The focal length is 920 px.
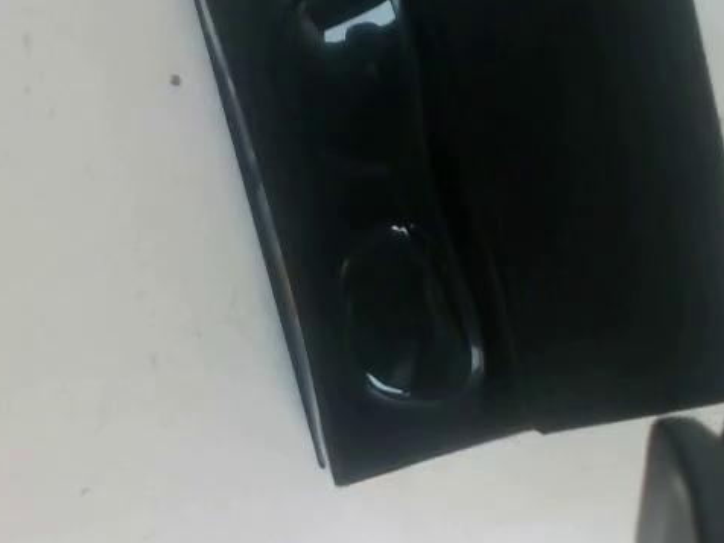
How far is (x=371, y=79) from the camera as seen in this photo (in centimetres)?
29.3

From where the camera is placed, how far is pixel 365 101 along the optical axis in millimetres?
294

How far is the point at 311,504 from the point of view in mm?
309

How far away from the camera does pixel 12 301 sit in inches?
11.66

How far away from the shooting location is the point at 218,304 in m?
0.30

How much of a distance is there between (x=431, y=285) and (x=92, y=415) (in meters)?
0.12

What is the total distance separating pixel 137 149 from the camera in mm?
302

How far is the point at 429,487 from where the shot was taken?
12.38 inches

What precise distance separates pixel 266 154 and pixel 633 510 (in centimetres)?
17.8

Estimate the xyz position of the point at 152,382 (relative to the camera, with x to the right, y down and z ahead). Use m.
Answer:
(-0.069, 0.037, 0.303)

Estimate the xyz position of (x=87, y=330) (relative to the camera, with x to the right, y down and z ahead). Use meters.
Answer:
(-0.089, 0.019, 0.299)

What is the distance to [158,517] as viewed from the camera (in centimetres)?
30.2

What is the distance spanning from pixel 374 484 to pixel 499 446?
45mm

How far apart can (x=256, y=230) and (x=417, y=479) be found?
3.98 inches

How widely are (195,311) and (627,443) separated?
0.16 m

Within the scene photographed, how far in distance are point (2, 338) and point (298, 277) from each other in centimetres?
9.6

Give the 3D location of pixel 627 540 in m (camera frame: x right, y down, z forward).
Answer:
(0.094, 0.096, 0.323)

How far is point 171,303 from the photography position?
0.995ft
